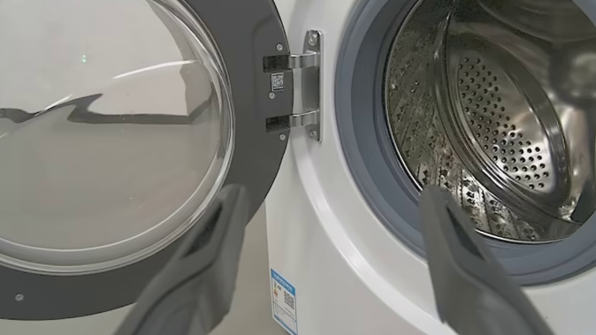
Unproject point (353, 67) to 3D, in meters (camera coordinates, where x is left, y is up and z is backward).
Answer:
(-0.063, 0.115, -0.494)

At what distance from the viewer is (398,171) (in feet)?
1.875

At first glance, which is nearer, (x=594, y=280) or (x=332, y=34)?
(x=594, y=280)

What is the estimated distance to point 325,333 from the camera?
0.672 m

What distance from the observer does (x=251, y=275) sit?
92.2 cm

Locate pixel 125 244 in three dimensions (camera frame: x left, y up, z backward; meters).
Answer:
(0.192, -0.085, -0.497)

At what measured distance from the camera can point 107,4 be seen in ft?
1.265

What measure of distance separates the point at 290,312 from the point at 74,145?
454mm

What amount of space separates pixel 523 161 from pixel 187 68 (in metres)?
0.578

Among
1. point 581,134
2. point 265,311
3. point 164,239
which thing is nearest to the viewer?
point 164,239

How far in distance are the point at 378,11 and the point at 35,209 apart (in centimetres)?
39.5

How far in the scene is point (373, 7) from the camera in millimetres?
441

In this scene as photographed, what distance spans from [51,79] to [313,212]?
0.353 metres

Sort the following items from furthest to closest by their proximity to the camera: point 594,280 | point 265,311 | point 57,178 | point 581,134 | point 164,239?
1. point 265,311
2. point 581,134
3. point 164,239
4. point 57,178
5. point 594,280

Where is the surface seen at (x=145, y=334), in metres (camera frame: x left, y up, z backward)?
(0.023, -0.025, -0.069)

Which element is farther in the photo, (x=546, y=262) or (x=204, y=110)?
(x=204, y=110)

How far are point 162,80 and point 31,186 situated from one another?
0.157 m

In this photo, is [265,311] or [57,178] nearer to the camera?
[57,178]

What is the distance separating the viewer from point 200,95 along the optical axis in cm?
46.2

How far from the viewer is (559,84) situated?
63.8 cm

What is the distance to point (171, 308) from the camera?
72 millimetres

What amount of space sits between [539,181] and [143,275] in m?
0.625

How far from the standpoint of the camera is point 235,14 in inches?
17.81
